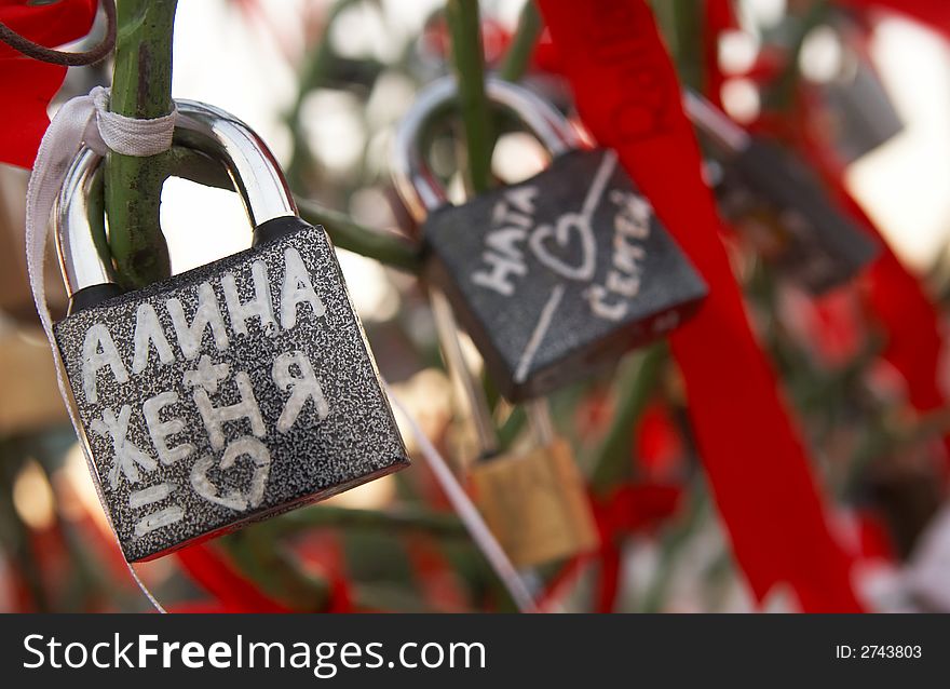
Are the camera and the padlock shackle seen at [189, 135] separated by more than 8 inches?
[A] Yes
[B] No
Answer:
[A]
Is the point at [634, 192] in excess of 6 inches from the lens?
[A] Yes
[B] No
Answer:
[A]
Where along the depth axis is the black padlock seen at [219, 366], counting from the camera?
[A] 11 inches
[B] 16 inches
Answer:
[A]
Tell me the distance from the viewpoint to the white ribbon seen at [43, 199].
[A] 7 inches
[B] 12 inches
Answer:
[B]
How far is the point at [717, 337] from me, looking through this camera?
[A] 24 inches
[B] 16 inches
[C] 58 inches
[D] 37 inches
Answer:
[B]
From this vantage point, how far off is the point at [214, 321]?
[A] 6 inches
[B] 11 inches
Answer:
[B]
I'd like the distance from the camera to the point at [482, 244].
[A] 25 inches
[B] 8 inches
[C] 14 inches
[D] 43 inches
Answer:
[C]
